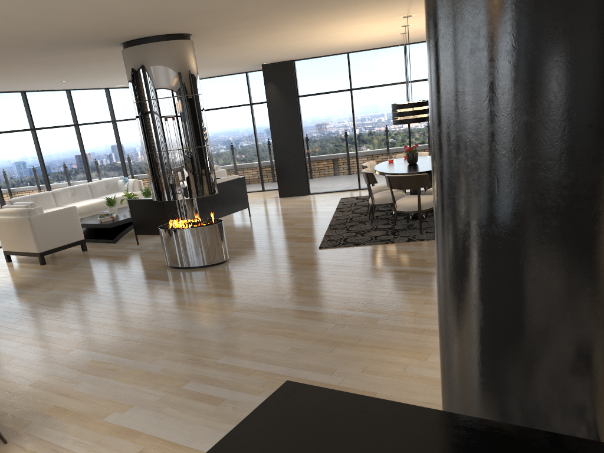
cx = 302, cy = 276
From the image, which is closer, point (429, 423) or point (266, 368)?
point (429, 423)

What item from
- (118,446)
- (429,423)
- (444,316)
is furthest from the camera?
(118,446)

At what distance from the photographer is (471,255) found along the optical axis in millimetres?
1988

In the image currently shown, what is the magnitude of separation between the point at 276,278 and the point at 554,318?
405 cm

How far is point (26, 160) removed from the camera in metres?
10.1

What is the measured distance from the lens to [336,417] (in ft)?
3.95

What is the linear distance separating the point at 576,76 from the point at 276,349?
9.45 ft

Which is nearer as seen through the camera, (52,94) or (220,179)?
(220,179)

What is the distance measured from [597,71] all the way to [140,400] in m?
3.18

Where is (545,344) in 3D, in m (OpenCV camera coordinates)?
(0.94, 0.26, 2.02)

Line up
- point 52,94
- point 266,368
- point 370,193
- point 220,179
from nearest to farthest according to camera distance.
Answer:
point 266,368
point 370,193
point 220,179
point 52,94

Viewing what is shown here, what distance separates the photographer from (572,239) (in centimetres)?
190

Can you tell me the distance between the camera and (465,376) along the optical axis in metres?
2.17

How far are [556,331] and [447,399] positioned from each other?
56 centimetres

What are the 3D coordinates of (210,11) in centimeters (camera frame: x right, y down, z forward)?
(-86, -250, 490)

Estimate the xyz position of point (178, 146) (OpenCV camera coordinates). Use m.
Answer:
(-1.46, -1.54, 6.17)

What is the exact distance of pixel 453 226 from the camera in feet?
6.59

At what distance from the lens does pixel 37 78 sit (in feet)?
27.1

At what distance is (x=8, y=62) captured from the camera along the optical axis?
6.36 meters

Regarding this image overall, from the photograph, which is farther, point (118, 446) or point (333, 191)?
point (333, 191)

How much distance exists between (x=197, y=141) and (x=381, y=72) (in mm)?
5580

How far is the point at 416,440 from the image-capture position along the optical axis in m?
1.09

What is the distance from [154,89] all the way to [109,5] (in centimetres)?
182
